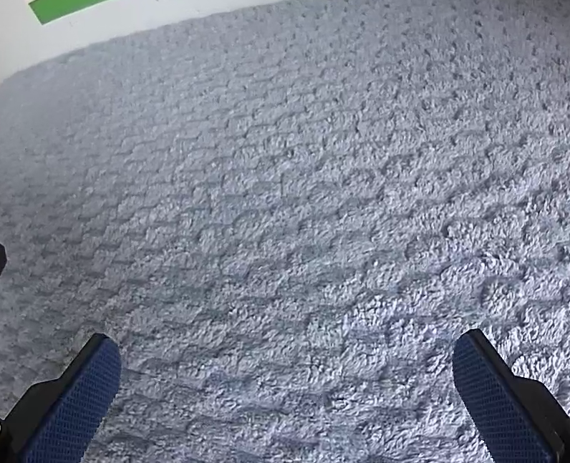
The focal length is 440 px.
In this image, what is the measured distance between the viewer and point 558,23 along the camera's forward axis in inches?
12.67

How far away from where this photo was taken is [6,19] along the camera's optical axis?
1.917 feet

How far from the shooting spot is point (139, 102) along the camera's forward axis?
0.429 m

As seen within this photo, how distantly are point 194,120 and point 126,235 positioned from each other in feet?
0.414

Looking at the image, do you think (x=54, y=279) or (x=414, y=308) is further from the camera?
(x=54, y=279)

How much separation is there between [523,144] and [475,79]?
7.8 cm

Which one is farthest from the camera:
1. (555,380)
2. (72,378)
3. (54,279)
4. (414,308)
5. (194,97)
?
(194,97)

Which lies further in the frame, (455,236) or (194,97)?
(194,97)

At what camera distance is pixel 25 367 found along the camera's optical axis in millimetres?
261

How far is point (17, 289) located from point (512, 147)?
0.386m

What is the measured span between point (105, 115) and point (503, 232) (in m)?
0.401

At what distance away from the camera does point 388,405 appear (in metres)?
0.188

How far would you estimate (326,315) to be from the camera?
226 millimetres

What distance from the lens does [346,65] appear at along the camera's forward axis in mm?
363

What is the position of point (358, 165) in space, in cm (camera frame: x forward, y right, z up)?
(28.5, 4.8, 4.3)

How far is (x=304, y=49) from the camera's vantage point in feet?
1.306

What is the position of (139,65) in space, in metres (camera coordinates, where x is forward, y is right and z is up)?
(0.491, -0.178, 0.203)

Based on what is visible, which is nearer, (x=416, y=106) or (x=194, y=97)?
(x=416, y=106)

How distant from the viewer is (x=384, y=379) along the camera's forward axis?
0.196 m

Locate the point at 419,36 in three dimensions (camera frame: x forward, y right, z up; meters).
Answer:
(0.360, 0.123, 0.178)

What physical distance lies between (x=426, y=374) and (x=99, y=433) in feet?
0.595

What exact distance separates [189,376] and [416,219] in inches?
6.09

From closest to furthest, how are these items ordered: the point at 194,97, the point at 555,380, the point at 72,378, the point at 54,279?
the point at 72,378, the point at 555,380, the point at 54,279, the point at 194,97
